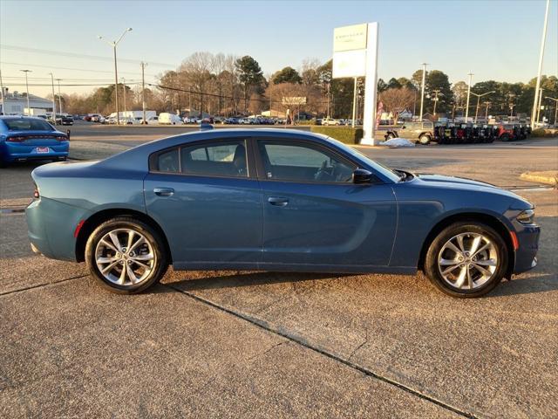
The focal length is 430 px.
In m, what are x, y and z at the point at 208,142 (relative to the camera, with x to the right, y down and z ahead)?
(-0.65, -0.62, 4.02)

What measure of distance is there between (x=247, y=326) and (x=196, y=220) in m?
1.04

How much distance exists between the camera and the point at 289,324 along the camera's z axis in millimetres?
3422

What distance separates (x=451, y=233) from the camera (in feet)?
12.6

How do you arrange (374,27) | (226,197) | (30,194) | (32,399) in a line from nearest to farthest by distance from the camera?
(32,399), (226,197), (30,194), (374,27)

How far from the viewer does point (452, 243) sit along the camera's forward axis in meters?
3.88

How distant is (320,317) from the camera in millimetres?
3541

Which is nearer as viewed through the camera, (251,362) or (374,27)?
(251,362)

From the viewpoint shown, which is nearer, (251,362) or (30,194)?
(251,362)

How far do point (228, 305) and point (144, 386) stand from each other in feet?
3.96

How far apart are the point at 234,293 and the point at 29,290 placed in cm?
191

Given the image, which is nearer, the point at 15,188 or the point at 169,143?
the point at 169,143

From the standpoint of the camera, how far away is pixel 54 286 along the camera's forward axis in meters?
4.15

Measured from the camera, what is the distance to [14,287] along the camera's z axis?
13.5 feet

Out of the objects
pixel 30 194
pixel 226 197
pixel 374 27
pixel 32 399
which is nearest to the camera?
pixel 32 399

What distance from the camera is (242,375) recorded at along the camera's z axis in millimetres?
2756

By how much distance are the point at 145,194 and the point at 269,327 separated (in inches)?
63.1

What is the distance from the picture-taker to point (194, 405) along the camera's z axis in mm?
2473

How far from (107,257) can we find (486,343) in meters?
3.23

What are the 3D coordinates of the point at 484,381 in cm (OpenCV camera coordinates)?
(128, 107, 271)

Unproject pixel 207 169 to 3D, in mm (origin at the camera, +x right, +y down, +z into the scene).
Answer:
(-644, -360, 3945)

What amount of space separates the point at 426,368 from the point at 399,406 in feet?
1.57

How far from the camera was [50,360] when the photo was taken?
291 centimetres
